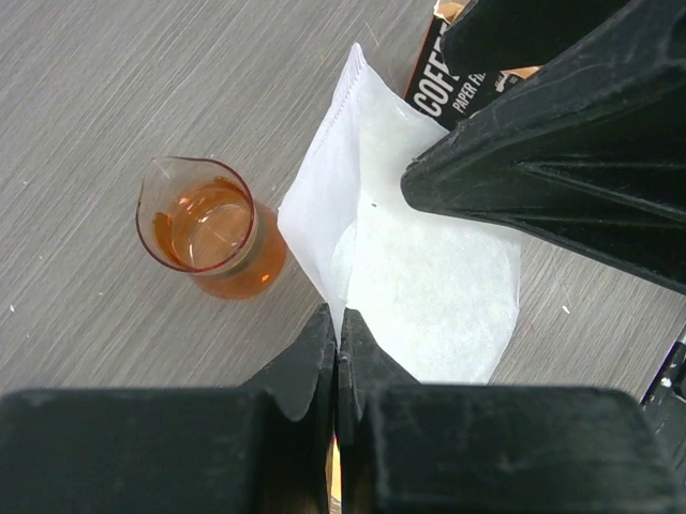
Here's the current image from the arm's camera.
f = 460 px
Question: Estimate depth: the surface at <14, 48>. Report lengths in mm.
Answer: 432

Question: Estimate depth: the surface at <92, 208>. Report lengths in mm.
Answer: 411

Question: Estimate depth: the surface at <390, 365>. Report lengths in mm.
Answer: 94

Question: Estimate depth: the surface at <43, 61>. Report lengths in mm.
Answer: 431

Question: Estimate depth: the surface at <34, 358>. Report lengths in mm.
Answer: 389

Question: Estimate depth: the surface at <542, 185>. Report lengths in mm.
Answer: 100

